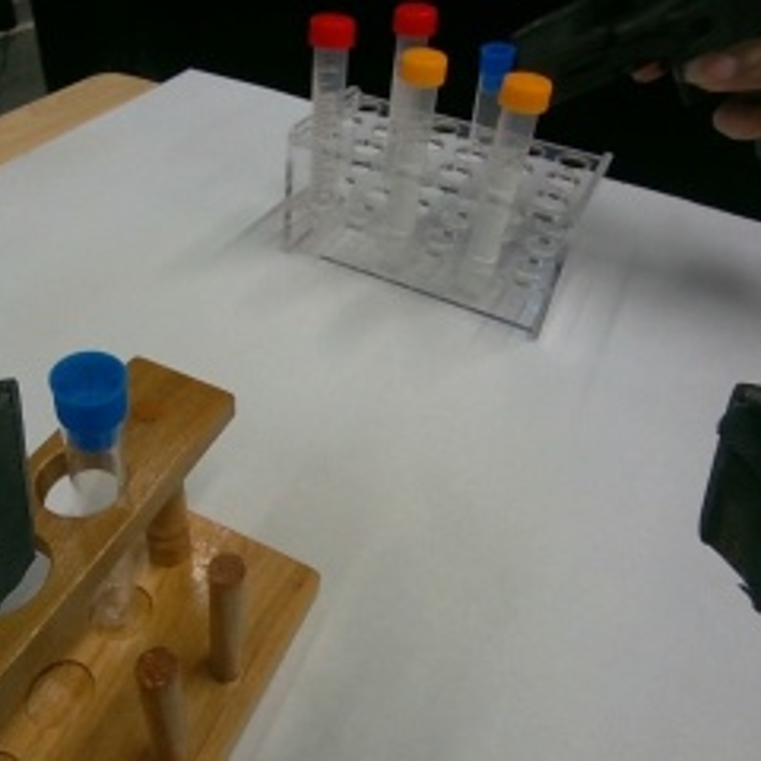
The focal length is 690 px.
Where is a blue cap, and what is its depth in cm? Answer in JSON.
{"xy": [90, 375], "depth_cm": 14.8}
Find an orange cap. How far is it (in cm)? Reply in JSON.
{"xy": [527, 87], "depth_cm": 29.6}
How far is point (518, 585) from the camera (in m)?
0.254
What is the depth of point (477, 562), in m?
0.260
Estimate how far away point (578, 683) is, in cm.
22.8
